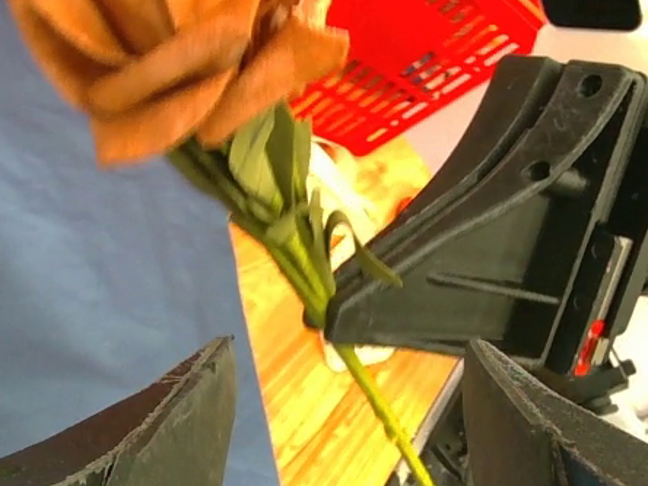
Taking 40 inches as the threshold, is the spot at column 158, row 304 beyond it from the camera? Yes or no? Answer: no
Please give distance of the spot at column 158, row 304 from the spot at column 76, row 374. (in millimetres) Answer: 76
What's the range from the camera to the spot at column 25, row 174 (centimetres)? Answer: 39.9
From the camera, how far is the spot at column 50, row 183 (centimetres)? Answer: 40.9
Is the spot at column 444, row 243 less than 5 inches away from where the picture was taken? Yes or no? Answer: no
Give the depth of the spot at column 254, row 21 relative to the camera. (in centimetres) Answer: 9.3
